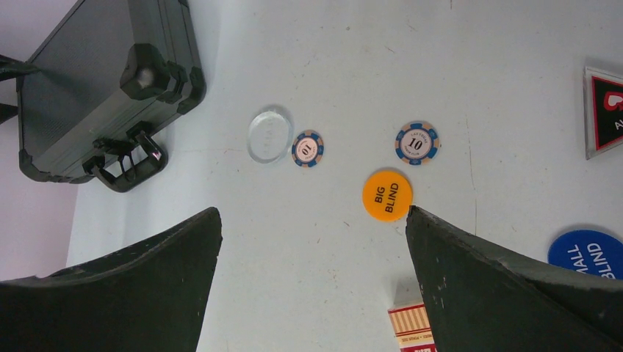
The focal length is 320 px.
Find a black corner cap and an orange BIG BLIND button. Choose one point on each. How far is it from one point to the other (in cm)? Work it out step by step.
Black corner cap: at (145, 77), depth ≈ 36.9 cm
Orange BIG BLIND button: at (388, 192), depth ≈ 30.8 cm
Gap in the image plane ≈ 30.1 cm
Depth gap = 36.9 - 30.8 = 6.1 cm
Distance = sqrt(gap in the image plane^2 + depth gap^2) = sqrt(30.1^2 + 6.1^2) = 30.7 cm
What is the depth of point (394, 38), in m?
0.320
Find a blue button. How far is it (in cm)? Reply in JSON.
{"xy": [585, 251], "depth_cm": 23.0}
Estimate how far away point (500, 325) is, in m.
0.075
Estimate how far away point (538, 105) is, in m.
0.255
